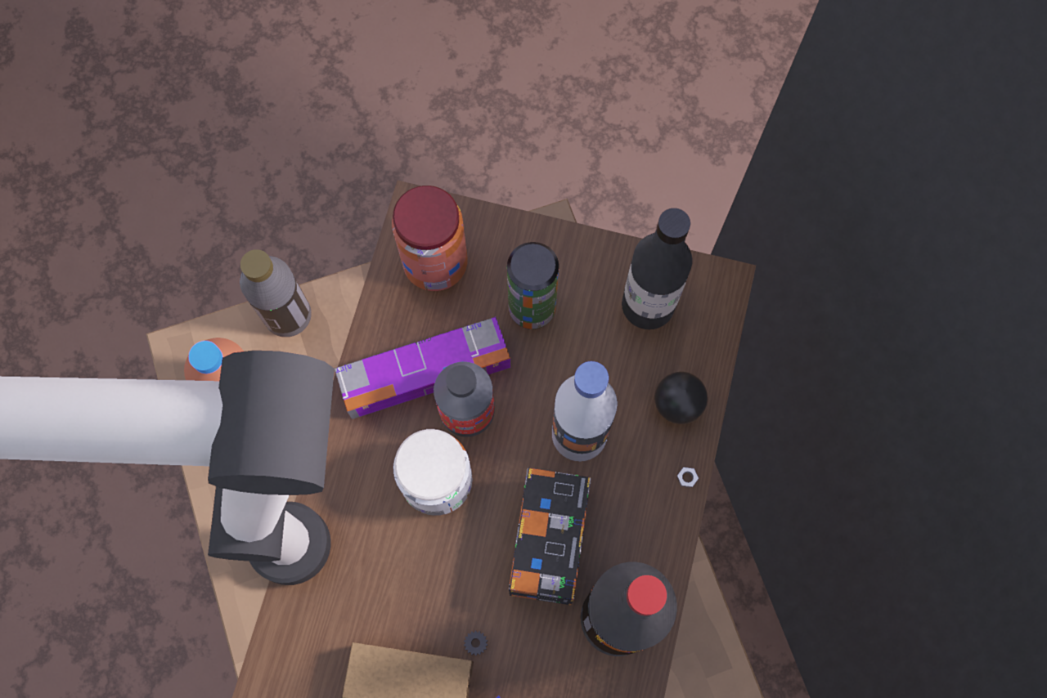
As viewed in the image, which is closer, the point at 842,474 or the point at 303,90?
the point at 842,474

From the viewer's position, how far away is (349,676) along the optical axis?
1109 millimetres

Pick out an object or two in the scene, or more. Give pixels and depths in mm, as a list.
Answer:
- jar [433, 472]: 1115 mm
- box [550, 536]: 1114 mm

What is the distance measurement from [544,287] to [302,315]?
0.280 metres

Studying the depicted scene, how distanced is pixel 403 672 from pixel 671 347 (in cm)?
45.1

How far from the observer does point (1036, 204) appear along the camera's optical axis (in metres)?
0.849

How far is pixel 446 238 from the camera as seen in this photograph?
1.148 m

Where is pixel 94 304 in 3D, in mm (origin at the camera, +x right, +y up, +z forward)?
(-854, 89, 2240)

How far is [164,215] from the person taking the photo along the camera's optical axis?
7.532 ft

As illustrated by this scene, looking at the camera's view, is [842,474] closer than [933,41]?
No

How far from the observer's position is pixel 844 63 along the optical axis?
1.081 metres

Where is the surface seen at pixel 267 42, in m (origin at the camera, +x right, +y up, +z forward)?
(-0.550, 0.659, 2.413)

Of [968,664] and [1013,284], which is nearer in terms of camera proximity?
[1013,284]

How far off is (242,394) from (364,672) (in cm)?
58.1

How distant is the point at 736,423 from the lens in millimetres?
1900

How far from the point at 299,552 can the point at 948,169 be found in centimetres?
70.8

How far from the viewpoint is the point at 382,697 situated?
1.103 meters

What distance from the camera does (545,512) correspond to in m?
1.121
